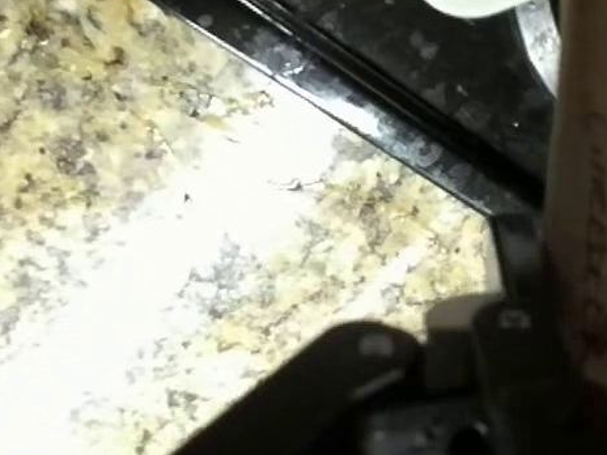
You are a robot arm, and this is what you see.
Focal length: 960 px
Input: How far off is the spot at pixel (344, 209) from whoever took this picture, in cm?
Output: About 43.3 cm.
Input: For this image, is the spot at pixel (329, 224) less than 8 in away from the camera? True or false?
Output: False.
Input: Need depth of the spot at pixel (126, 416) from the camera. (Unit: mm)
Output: About 500 mm.
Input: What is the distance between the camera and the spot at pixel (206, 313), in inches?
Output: About 18.3 in.
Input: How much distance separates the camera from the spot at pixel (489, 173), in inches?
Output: About 13.9 in.
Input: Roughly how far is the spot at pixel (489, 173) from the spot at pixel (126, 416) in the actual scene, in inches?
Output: About 9.6 in.
